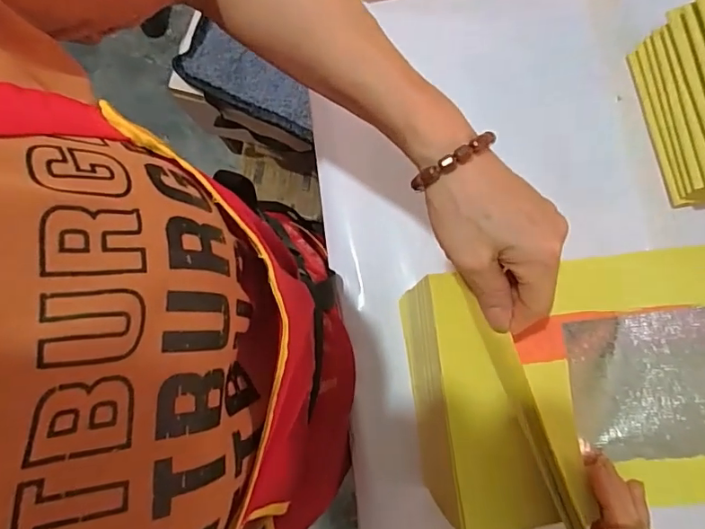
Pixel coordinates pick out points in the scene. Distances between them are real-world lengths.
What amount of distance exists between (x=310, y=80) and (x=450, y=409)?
0.223 metres

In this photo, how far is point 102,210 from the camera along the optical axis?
0.168 meters

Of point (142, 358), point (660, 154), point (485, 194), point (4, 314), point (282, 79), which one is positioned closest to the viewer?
point (4, 314)

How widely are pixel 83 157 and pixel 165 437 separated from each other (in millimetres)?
99

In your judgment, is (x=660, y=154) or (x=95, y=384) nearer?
(x=95, y=384)

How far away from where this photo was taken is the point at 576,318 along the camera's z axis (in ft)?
1.097

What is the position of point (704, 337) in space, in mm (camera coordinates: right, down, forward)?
(227, 46, 323)

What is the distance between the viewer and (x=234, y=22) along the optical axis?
29.5cm

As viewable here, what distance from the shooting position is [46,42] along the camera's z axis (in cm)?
21.0

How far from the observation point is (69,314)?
15.7 centimetres

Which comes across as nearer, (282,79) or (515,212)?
(515,212)

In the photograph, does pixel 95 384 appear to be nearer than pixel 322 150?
Yes

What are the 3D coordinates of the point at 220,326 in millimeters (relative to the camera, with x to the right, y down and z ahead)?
(-50, 23, 196)

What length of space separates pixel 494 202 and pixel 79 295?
0.615 ft

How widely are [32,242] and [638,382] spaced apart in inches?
13.45

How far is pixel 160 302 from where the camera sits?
0.175 m

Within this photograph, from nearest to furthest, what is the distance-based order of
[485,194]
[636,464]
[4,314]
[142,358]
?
[4,314], [142,358], [485,194], [636,464]

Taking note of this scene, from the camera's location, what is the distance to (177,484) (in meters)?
0.175

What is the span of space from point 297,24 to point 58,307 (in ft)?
0.645

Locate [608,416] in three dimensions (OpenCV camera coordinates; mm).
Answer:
(166, 98, 328)

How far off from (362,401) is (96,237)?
32.6 cm

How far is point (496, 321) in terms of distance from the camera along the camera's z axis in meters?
0.293

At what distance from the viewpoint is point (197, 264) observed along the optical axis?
0.615ft
